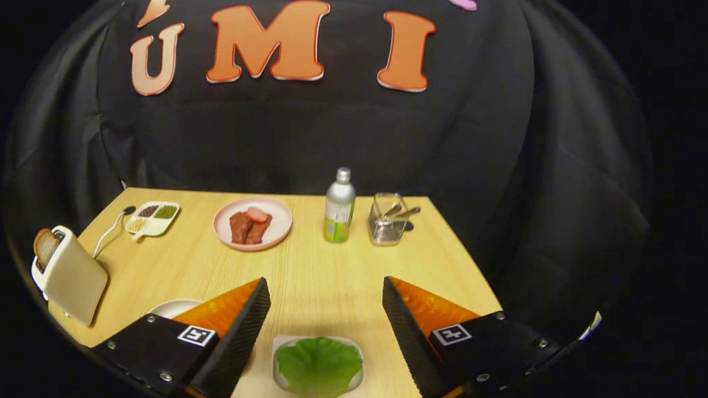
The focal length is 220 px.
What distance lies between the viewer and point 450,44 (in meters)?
0.442

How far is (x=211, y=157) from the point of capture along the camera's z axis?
0.595m

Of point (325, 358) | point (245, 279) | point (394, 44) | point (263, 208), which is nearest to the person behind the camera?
point (325, 358)

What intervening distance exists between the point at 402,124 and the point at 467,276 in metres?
0.471

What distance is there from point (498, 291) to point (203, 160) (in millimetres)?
1140

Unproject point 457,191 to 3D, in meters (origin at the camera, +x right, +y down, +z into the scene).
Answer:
(0.359, -0.028, 0.726)

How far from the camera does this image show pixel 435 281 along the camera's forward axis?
1.389 ft

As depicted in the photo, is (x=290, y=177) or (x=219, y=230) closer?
(x=219, y=230)

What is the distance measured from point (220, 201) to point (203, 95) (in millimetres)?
372

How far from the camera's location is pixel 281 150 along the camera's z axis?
0.602m

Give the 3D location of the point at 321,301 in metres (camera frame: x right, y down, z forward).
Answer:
(-0.054, 0.212, 0.363)

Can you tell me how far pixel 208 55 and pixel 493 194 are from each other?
3.467 ft

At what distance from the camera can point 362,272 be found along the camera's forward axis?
0.436 m

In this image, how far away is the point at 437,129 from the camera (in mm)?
591

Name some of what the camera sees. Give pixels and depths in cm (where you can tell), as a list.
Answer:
- bread slice [45,247]
- toaster [69,275]
- leafy greens [318,367]
- bottle [339,216]: 46.3 cm

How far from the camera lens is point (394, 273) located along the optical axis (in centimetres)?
44.0

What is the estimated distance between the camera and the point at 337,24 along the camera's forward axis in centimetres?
38.9

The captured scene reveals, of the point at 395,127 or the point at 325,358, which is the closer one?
the point at 325,358
